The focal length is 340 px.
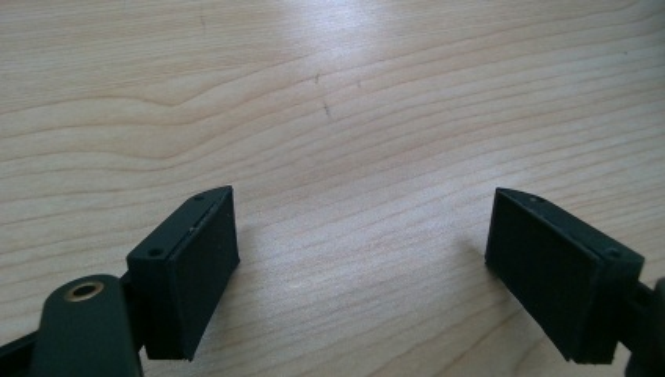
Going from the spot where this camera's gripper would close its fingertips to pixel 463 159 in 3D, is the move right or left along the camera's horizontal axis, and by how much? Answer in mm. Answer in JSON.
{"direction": "right", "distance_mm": 37}

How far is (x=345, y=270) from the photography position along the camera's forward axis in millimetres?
102

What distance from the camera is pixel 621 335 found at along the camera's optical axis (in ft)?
0.206

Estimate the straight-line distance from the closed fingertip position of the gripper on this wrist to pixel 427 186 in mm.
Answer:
25

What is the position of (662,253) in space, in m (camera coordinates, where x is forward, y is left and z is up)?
(0.104, -0.102, -0.020)

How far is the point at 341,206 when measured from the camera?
11.3 centimetres

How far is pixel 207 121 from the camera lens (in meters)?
0.130

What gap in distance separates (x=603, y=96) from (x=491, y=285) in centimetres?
9.6

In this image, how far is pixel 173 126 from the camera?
129mm

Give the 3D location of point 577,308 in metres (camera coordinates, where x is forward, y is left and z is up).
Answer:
(0.065, -0.047, -0.023)

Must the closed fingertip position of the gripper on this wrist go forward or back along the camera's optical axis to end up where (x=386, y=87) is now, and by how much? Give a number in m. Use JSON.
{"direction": "forward", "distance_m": 0.024}

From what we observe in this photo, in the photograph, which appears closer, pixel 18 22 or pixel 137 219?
pixel 137 219

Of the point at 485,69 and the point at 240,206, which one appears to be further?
the point at 485,69

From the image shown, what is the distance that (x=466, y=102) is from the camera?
0.134 meters

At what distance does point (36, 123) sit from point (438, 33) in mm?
170

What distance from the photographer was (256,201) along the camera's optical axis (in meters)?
0.113

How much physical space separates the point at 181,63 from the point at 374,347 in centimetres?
13.4

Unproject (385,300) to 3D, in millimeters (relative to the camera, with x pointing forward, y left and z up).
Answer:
(98, -15, -32)

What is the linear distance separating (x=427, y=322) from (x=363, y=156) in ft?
0.190

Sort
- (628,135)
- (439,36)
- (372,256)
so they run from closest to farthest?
(372,256), (628,135), (439,36)

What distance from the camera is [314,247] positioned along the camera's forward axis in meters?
0.106

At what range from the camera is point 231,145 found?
0.409 ft

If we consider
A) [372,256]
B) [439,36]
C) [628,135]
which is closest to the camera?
[372,256]

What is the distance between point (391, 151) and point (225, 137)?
6.1 centimetres

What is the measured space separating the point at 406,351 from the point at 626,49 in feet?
0.532

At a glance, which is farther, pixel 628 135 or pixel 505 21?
pixel 505 21

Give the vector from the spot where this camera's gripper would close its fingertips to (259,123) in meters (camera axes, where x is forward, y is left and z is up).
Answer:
(0.016, 0.037, 0.032)
